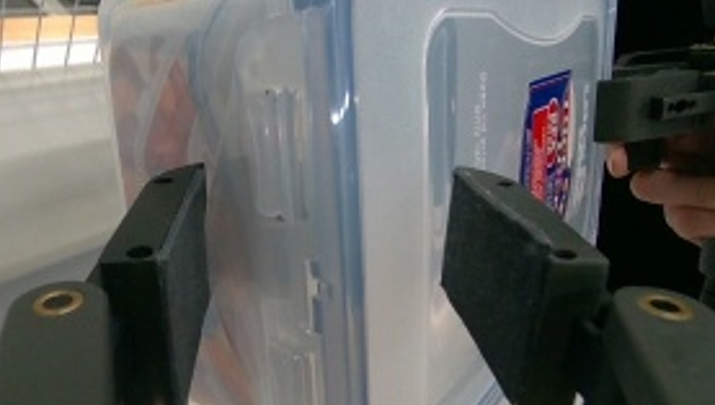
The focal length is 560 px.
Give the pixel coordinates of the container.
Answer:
(416, 174)

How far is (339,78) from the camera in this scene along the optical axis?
0.307 feet

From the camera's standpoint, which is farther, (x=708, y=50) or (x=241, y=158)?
(x=708, y=50)

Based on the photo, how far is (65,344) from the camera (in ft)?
0.201

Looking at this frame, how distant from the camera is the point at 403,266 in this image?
126mm

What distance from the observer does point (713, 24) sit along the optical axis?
28.9 centimetres

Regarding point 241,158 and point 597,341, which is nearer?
point 597,341

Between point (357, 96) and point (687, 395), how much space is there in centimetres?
6.4

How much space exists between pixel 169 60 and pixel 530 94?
0.126 m

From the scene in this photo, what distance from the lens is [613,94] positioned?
21.7 centimetres

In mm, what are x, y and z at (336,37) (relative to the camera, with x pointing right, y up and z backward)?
(-4, 27, -92)

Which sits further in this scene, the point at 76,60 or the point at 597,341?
the point at 76,60

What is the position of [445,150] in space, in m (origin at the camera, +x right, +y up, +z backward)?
(0.021, 0.013, -0.143)

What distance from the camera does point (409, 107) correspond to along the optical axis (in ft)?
0.391

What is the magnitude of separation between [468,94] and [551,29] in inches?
2.75

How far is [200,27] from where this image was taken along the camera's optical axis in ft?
0.356

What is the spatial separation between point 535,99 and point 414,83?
0.095m

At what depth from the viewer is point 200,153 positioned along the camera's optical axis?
0.116 m
